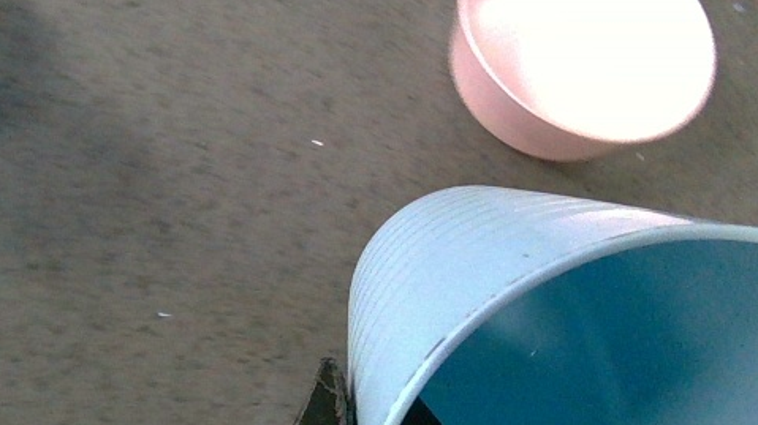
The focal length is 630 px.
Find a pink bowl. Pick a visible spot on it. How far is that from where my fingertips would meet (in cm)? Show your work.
Where the fingertips would meet: pixel (352, 373), depth ≈ 10.0 cm
Pink bowl: pixel (584, 57), depth ≈ 33.1 cm
Forward = object depth − fingertip depth = 33.1 − 10.0 = 23.1 cm
Right of the fingertips ≈ 14.1 cm
Down from the fingertips ≈ -11.5 cm
Distance = √(forward² + right² + down²) = √(23.1² + 14.1² + (-11.5)²) = 29.4 cm
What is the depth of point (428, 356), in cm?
7.1
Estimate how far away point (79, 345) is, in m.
0.244
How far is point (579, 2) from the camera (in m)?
0.329
